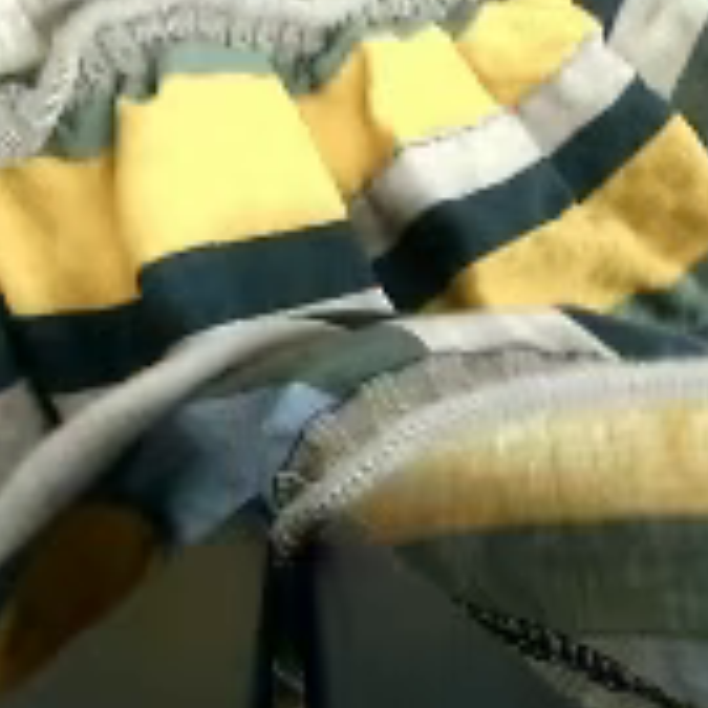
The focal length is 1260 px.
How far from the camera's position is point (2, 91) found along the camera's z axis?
22.0 centimetres

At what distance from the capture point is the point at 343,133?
0.851 feet

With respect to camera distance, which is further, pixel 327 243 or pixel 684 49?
pixel 684 49

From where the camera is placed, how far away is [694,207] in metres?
0.302

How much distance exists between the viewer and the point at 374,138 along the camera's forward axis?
258 millimetres

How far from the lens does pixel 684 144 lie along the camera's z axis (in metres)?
0.305

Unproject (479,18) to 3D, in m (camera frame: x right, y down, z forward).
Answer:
(0.029, -0.079, 0.295)

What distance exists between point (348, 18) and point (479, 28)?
3.9cm

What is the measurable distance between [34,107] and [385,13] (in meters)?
0.090

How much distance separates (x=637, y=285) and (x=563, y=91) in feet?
0.164

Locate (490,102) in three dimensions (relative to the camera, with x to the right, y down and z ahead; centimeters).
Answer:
(3.0, -5.6, 28.1)

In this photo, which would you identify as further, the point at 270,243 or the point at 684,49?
the point at 684,49

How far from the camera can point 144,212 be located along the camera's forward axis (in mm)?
220

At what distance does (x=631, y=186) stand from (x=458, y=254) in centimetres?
6.5

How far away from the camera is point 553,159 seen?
0.295 m

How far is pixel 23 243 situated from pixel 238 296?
0.039m

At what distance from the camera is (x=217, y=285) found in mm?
222

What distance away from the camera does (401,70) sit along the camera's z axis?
0.265 metres

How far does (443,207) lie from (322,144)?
0.028 meters

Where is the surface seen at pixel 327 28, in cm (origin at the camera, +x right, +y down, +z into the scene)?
(-0.5, -6.9, 26.5)

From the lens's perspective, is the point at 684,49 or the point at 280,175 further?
the point at 684,49
